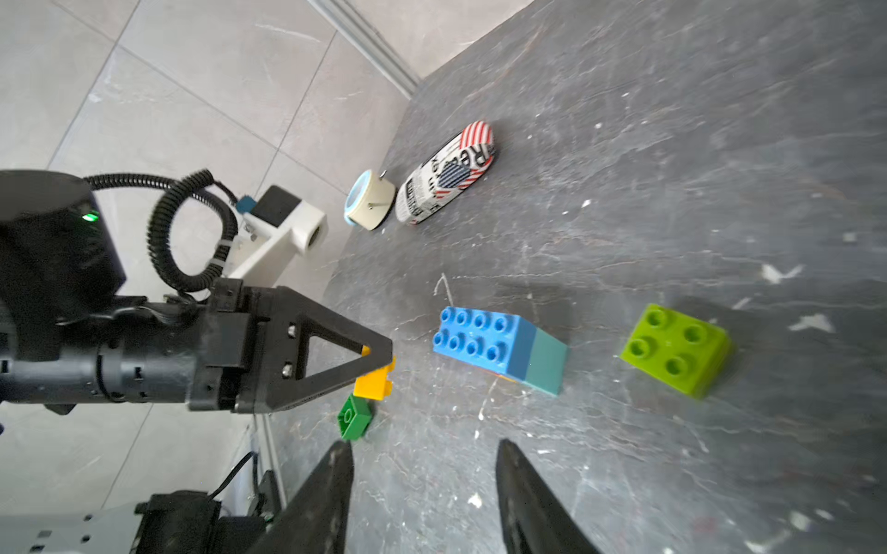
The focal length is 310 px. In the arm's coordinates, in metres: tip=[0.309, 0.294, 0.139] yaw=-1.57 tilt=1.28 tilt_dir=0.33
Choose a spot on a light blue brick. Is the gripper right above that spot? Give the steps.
Light blue brick: at (488, 339)
Spot straight below the gripper: (605, 493)
Error right in the image ≈ -0.019 m
Error up in the image ≈ 0.068 m
Image right, in the arm's axes = (cos(yaw), sin(yaw)) = (cos(-1.57), sin(-1.57)) = (0.001, -1.000)
Image up, in the arm's axes = (-sin(yaw), cos(yaw)) = (1.000, 0.001)
Move = error right × image right + error up × image up = -0.019 × (0.001, -1.000) + 0.068 × (1.000, 0.001) = (0.068, 0.019) m
New position = tip + move = (0.309, 0.294) + (0.068, 0.019) = (0.377, 0.313) m
Distance to move = √(0.068² + 0.019²) = 0.071 m
Lined up (within 0.02 m)? 0.071 ≥ 0.02, so no
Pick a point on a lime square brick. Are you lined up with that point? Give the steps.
Lime square brick: at (679, 349)
Spot straight below the gripper: (605, 493)
Error right in the image ≈ 0.060 m
Error up in the image ≈ 0.047 m
Image right, in the arm's axes = (cos(yaw), sin(yaw)) = (cos(-1.57), sin(-1.57)) = (0.001, -1.000)
Image up, in the arm's axes = (-sin(yaw), cos(yaw)) = (1.000, 0.001)
Move = error right × image right + error up × image up = 0.060 × (0.001, -1.000) + 0.047 × (1.000, 0.001) = (0.047, -0.060) m
New position = tip + move = (0.309, 0.294) + (0.047, -0.060) = (0.356, 0.234) m
Distance to move = √(0.047² + (-0.060)²) = 0.076 m
Lined up (within 0.02 m)? 0.076 ≥ 0.02, so no
